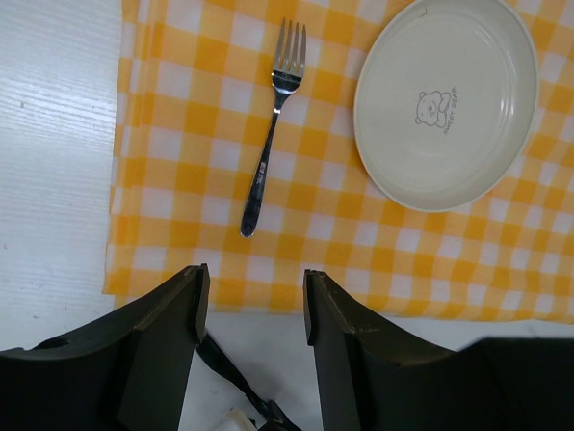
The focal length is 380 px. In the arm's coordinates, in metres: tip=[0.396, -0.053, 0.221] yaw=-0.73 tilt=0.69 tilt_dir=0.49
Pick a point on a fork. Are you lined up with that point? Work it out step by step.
Fork: pixel (289, 65)
Spot straight below the gripper: (203, 201)
Error right in the image: about 0.074 m
Error up in the image: about 0.113 m
Image right, in the arm's axes = (cos(yaw), sin(yaw)) = (cos(-0.73), sin(-0.73)) = (0.745, -0.667)
Image up, in the arm's axes = (-sin(yaw), cos(yaw)) = (0.667, 0.745)
Move = error right * image right + error up * image up = 0.074 * (0.745, -0.667) + 0.113 * (0.667, 0.745) = (0.131, 0.035) m
New position = tip + move = (0.396, -0.053) + (0.131, 0.035) = (0.527, -0.018) m
Length of the move = sqrt(0.131^2 + 0.035^2) = 0.136 m
Lined up (within 0.02 m)? 0.136 >= 0.02, so no
